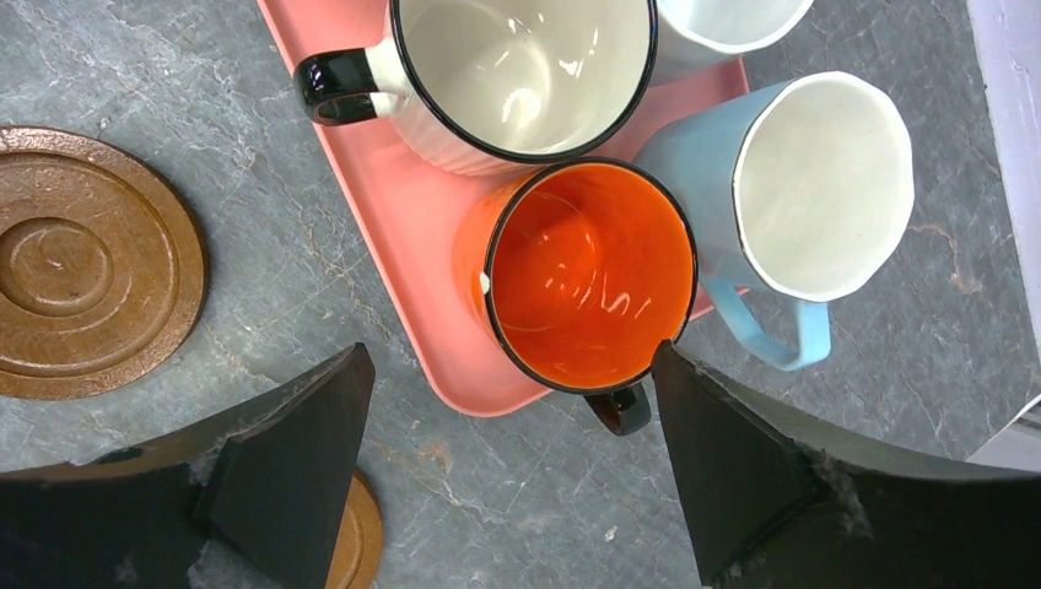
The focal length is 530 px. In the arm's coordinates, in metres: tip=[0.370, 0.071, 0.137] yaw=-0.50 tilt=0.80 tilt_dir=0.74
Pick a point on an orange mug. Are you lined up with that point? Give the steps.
Orange mug: at (572, 257)
Going straight down, the gripper lands at: (433, 296)
Error right in the image ≈ 0.074 m
Error up in the image ≈ 0.019 m
Image right, in the arm's axes = (cos(yaw), sin(yaw)) = (cos(-0.50), sin(-0.50)) = (0.878, -0.479)
Image up, in the arm's axes = (-sin(yaw), cos(yaw)) = (0.479, 0.878)
Move = error right × image right + error up × image up = 0.074 × (0.878, -0.479) + 0.019 × (0.479, 0.878) = (0.074, -0.019) m
Target = tip + move = (0.370, 0.071) + (0.074, -0.019) = (0.444, 0.052) m
Length of the move = √(0.074² + (-0.019)²) = 0.076 m
Lined up (within 0.02 m)? 0.076 ≥ 0.02, so no
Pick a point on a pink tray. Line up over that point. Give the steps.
Pink tray: at (410, 201)
Going straight down, the gripper lands at: (433, 296)
Error right in the image ≈ -0.011 m
Error up in the image ≈ 0.047 m
Image right, in the arm's axes = (cos(yaw), sin(yaw)) = (cos(-0.50), sin(-0.50)) = (0.878, -0.479)
Image up, in the arm's axes = (-sin(yaw), cos(yaw)) = (0.479, 0.878)
Move = error right × image right + error up × image up = -0.011 × (0.878, -0.479) + 0.047 × (0.479, 0.878) = (0.013, 0.047) m
Target = tip + move = (0.370, 0.071) + (0.013, 0.047) = (0.383, 0.118) m
Length of the move = √(0.013² + 0.047²) = 0.049 m
Lined up before moving (within 0.02 m)? 0.049 ≥ 0.02, so no
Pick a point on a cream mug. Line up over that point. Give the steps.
Cream mug: at (507, 80)
Going straight down, the gripper lands at: (433, 296)
Error right in the image ≈ 0.039 m
Error up in the image ≈ 0.107 m
Image right, in the arm's axes = (cos(yaw), sin(yaw)) = (cos(-0.50), sin(-0.50)) = (0.878, -0.479)
Image up, in the arm's axes = (-sin(yaw), cos(yaw)) = (0.479, 0.878)
Move = error right × image right + error up × image up = 0.039 × (0.878, -0.479) + 0.107 × (0.479, 0.878) = (0.085, 0.075) m
Target = tip + move = (0.370, 0.071) + (0.085, 0.075) = (0.455, 0.146) m
Length of the move = √(0.085² + 0.075²) = 0.113 m
Lined up before moving (within 0.02 m)? 0.113 ≥ 0.02, so no
